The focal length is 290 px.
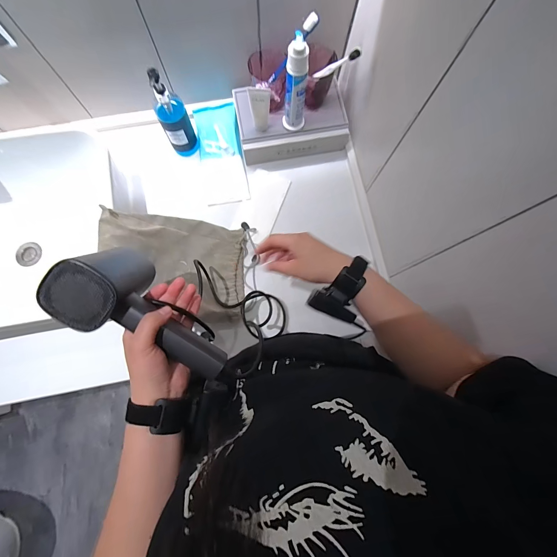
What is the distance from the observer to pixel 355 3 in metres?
0.54

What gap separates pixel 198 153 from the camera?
0.70 meters

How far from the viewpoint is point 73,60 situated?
574 mm

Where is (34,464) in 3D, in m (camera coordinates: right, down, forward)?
(-1.118, 0.855, 1.327)

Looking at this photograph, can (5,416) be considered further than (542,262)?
Yes

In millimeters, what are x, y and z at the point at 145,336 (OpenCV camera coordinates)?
(-143, 62, 312)

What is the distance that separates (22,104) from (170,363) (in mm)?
697

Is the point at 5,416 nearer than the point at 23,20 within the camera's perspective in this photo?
No

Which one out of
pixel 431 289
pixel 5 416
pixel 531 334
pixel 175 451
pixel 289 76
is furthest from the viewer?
pixel 5 416

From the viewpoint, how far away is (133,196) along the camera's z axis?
2.235 ft

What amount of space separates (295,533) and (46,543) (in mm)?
1818

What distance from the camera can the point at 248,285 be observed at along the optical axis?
0.65 m

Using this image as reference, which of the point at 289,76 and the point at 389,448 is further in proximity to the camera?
the point at 289,76

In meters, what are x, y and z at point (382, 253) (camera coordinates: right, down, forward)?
(0.232, -0.056, 0.647)

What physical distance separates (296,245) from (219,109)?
0.49 m

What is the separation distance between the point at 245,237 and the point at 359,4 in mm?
488

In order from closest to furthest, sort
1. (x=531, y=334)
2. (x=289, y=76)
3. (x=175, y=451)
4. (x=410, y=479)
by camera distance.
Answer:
(x=410, y=479) → (x=175, y=451) → (x=531, y=334) → (x=289, y=76)

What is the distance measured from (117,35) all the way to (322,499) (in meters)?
0.85

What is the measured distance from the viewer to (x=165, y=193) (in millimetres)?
696

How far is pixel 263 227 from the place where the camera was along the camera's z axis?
668 mm

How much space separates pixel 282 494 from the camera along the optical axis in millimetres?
192

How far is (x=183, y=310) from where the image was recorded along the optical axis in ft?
1.25

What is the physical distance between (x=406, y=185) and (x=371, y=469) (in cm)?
43.9
